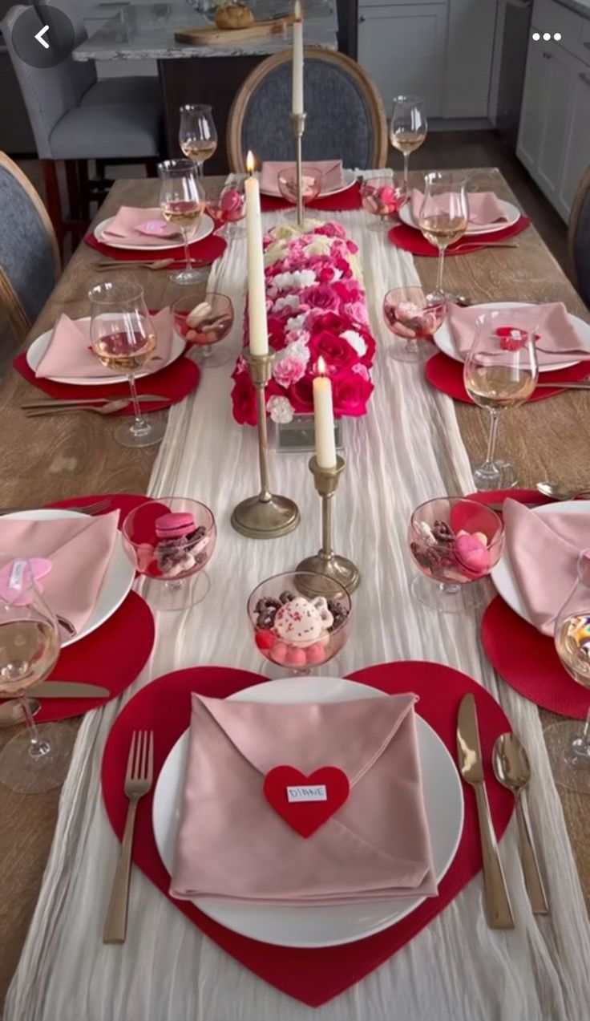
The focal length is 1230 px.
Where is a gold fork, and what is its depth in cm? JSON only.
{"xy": [133, 793], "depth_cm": 109.5}
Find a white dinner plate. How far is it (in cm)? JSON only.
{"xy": [321, 916], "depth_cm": 99.5}
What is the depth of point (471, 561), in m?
1.25
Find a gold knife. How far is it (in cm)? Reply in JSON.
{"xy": [484, 817], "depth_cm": 106.0}
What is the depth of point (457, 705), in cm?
116.6
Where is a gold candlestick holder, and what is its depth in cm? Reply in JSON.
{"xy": [266, 504], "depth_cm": 144.0}
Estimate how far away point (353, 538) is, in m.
1.40
